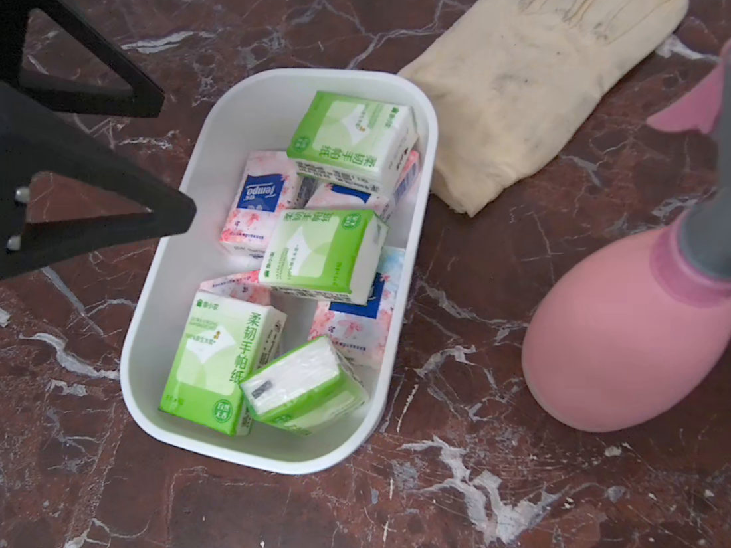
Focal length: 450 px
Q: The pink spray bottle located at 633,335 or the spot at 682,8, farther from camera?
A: spot at 682,8
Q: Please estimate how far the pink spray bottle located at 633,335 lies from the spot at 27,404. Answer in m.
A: 0.414
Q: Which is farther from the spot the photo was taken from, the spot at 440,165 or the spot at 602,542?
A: spot at 440,165
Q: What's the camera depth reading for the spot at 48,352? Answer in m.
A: 0.361
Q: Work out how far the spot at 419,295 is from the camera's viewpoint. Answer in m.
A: 0.320
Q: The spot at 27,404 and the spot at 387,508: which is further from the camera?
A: spot at 27,404
